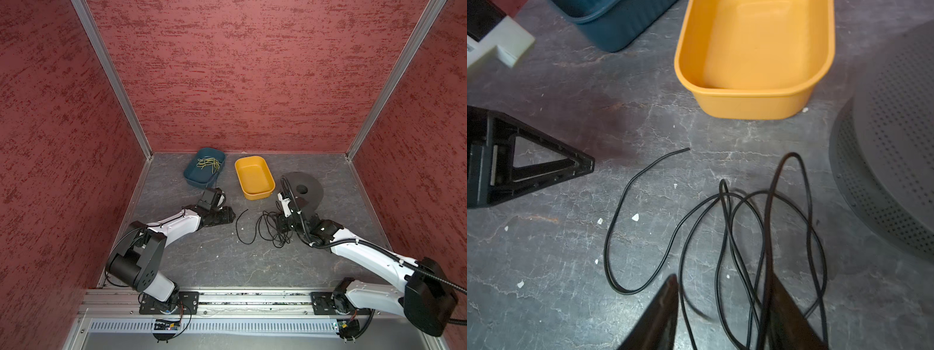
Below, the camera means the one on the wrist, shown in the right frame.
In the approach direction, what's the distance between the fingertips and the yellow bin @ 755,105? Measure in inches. About 6.2 inches.
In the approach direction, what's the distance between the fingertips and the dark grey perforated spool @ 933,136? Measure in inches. About 3.2 inches.
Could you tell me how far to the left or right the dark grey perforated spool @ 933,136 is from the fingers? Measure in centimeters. Right by 16.2 centimeters.
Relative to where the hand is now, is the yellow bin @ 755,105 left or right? Right.
